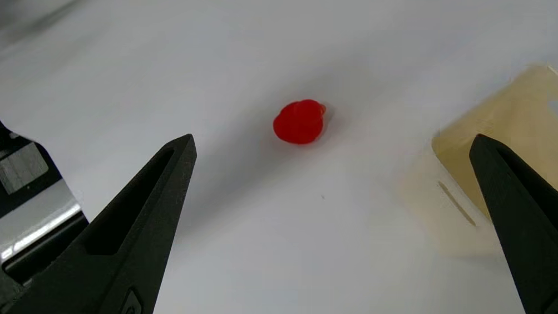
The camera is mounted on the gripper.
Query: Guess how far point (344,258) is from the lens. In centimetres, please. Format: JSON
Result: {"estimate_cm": 34.2}
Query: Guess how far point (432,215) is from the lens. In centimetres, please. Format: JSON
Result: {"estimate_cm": 32.8}
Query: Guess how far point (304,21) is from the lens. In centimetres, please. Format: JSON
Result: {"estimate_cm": 44.7}
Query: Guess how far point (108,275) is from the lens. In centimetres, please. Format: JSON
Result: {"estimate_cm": 7.5}
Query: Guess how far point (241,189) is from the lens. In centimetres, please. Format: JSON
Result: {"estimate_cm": 36.9}
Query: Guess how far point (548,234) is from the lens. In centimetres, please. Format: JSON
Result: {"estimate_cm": 8.0}
